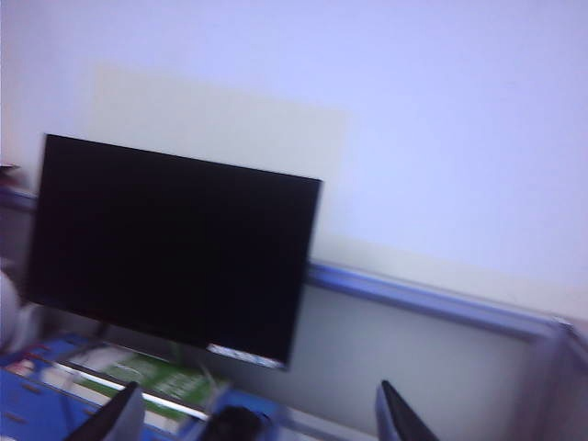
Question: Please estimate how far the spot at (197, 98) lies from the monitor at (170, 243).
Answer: About 307 mm.

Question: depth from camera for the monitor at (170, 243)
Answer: About 727 mm.

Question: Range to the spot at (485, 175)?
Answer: About 712 mm.

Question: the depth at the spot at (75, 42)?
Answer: About 902 mm.

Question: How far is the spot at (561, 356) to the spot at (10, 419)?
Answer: About 808 mm.

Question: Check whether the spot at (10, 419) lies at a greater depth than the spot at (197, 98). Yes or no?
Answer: No.

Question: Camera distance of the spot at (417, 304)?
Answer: About 707 mm.

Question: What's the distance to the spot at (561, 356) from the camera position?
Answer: About 616 mm.

